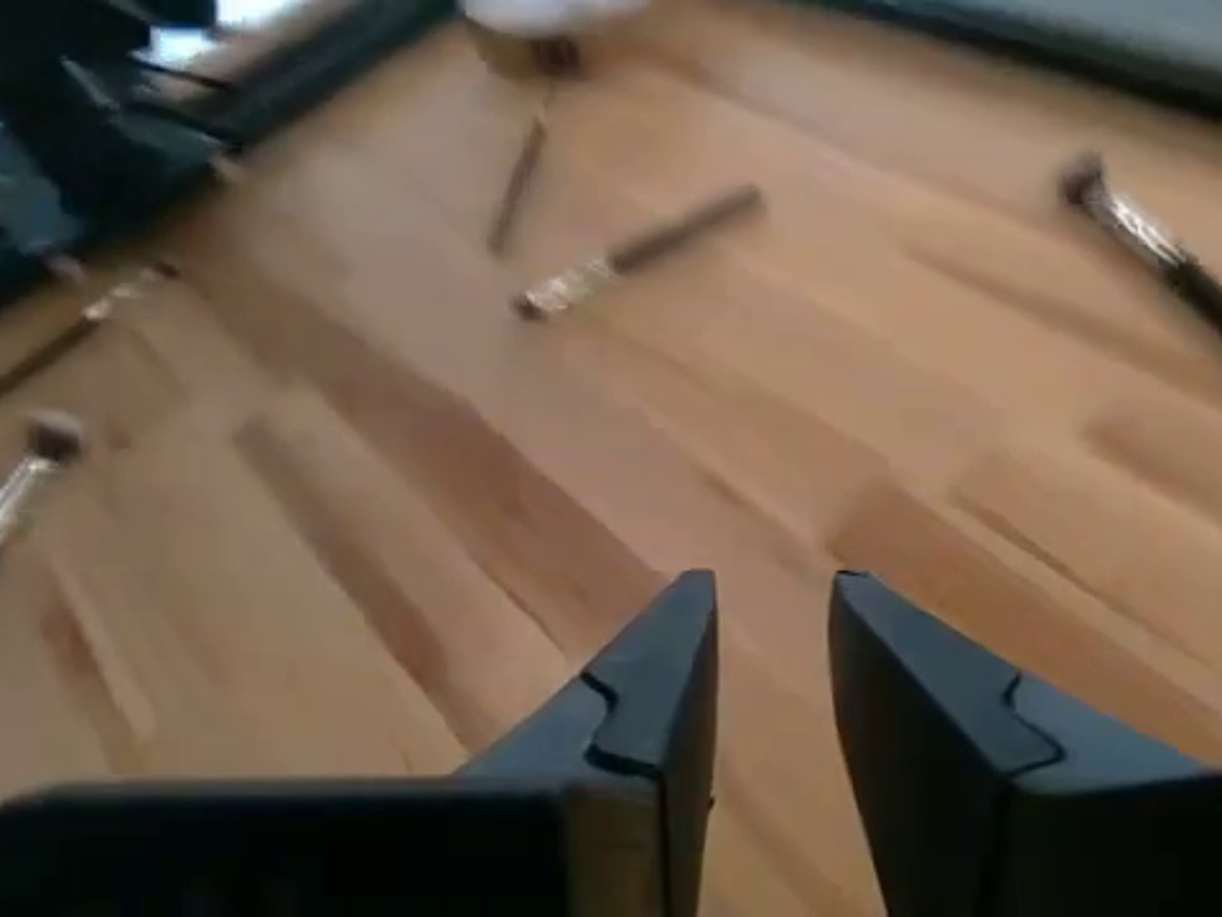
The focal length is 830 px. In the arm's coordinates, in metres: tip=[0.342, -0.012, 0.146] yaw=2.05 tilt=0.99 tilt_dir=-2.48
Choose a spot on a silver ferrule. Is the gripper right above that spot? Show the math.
Silver ferrule: pixel (36, 469)
Spot straight below the gripper: (896, 831)
Offset right in the picture ~ -0.379 m
Offset up in the picture ~ 0.171 m
Picture right, in the arm's axes = (cos(yaw), sin(yaw)) = (cos(2.05), sin(2.05)) = (-0.461, 0.887)
Picture up, in the arm's axes = (-sin(yaw), cos(yaw)) = (-0.887, -0.461)
Move = offset right * picture right + offset up * picture up = -0.379 * (-0.461, 0.887) + 0.171 * (-0.887, -0.461) = (0.023, -0.415) m
Target = tip + move = (0.342, -0.012) + (0.023, -0.415) = (0.365, -0.427) m
Distance to move = sqrt(0.023**2 + (-0.415)**2) = 0.416 m
Lined up (within 0.02 m)? 0.416 >= 0.02, so no
